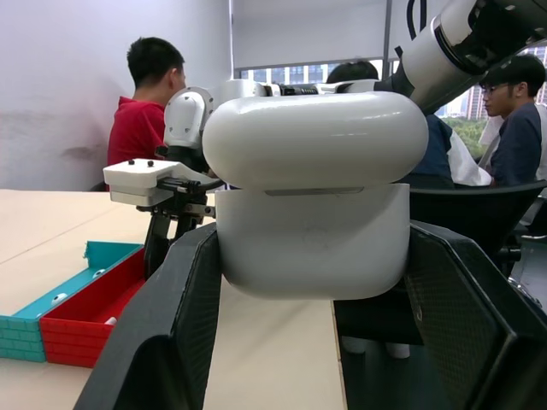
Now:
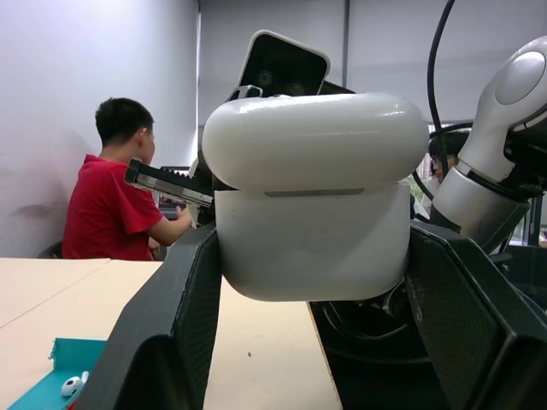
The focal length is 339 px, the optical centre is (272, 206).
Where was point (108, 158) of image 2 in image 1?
[140, 99]
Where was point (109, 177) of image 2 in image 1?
[142, 117]
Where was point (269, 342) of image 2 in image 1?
hidden
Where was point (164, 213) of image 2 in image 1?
hidden
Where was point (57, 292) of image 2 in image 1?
[97, 215]
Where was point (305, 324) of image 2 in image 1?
hidden
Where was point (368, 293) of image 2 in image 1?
on the gripper
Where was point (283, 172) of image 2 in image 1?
moved
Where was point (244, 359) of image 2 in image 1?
hidden
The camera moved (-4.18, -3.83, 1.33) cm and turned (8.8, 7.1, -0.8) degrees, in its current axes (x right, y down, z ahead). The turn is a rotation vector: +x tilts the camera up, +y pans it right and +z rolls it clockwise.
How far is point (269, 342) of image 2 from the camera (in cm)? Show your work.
Same point in image 1: hidden, so can't triangulate
Depth ≈ 40.7 cm
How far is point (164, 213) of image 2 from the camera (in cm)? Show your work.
Same point in image 1: hidden, so can't triangulate
Depth ≈ 114.7 cm
